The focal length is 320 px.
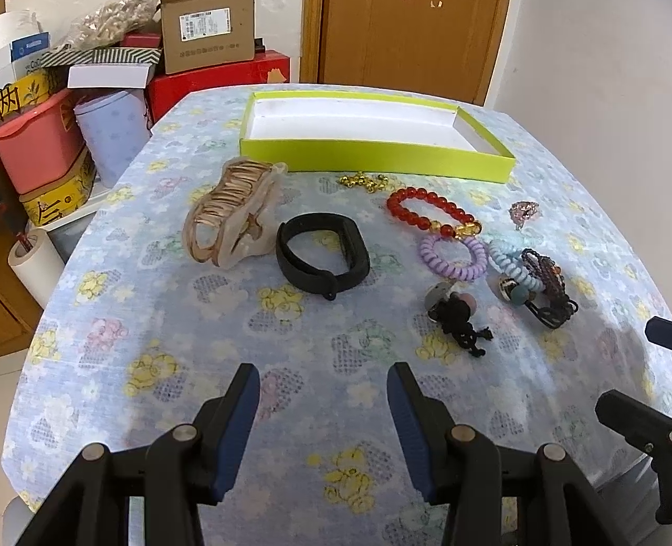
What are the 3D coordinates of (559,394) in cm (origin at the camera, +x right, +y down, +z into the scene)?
(14.0, 7.3, 15.4)

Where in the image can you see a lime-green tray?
[379, 154]

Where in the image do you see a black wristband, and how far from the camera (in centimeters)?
[321,252], 21.3 centimeters

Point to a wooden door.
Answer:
(410,4)

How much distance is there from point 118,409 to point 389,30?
48.98 inches

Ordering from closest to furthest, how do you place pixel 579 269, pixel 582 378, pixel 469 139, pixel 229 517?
1. pixel 229 517
2. pixel 582 378
3. pixel 579 269
4. pixel 469 139

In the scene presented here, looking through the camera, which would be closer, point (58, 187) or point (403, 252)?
point (403, 252)

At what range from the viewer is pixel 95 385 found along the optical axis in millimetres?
131

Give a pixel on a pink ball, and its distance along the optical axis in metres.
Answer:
(469,301), 0.183 metres

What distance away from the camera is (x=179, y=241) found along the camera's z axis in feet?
0.69

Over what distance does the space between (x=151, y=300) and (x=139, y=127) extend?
27.98 inches

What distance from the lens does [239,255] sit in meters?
0.19

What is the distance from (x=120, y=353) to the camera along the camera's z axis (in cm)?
14.7

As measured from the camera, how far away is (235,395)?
92 millimetres

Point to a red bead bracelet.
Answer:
[431, 212]

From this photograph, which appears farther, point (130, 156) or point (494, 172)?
point (130, 156)

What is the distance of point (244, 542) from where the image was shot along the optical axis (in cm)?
9.5

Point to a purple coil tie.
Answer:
(452,256)

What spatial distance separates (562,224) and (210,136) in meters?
0.40

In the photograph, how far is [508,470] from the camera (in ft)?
0.21

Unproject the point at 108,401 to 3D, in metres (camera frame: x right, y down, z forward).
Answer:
(-0.118, 0.066, 0.128)

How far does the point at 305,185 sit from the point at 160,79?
2.284ft

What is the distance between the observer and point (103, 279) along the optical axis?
0.18m
